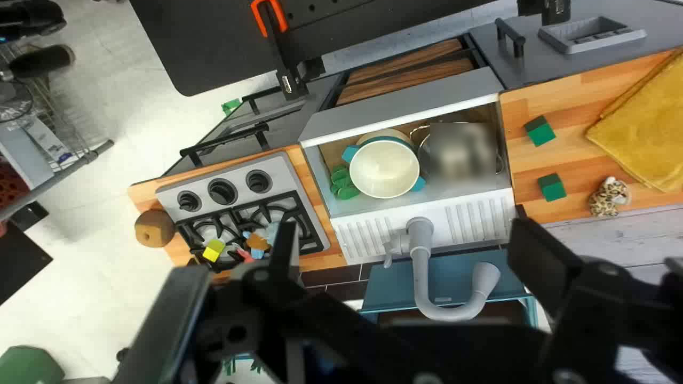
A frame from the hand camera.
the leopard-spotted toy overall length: 68 mm.
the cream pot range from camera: 746 mm.
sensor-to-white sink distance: 744 mm.
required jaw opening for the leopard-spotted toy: 43 mm.
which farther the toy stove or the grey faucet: The toy stove.
